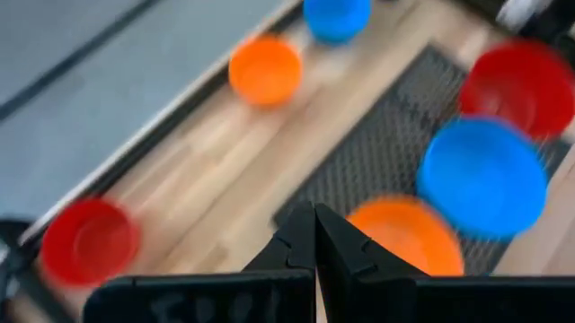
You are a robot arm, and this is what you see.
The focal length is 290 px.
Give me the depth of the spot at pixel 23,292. 39.5 centimetres.
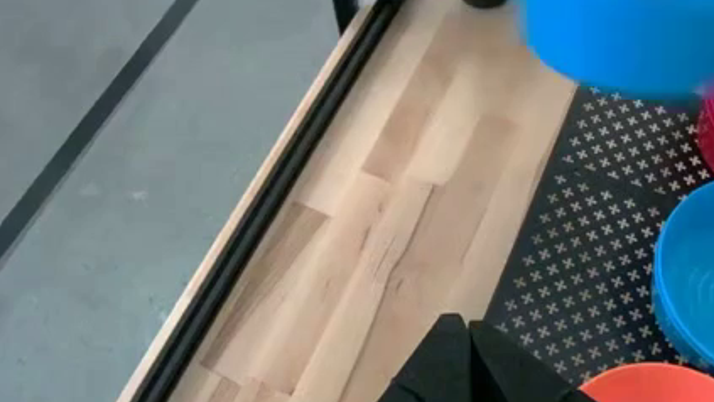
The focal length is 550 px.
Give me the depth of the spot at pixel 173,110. 173.7 centimetres.
